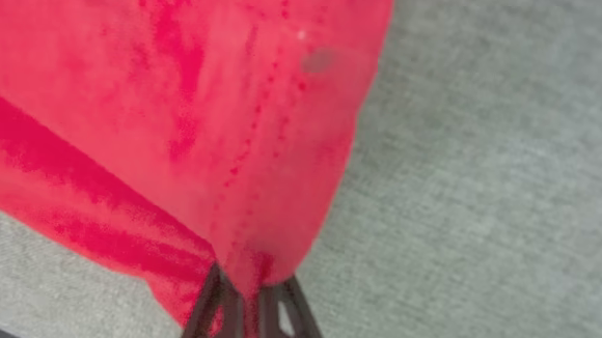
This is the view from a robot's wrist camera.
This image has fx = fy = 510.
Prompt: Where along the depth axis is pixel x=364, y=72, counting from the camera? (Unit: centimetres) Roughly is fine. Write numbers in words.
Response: Ten centimetres.

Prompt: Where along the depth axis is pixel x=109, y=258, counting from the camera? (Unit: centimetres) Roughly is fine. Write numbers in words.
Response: Twelve centimetres.

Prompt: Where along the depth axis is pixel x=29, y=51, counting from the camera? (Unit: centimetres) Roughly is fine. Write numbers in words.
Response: Eleven centimetres.

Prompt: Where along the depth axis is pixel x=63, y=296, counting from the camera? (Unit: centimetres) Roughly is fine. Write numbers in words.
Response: Fourteen centimetres.

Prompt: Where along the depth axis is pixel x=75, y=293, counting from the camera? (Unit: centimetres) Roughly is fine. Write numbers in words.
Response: Fourteen centimetres.

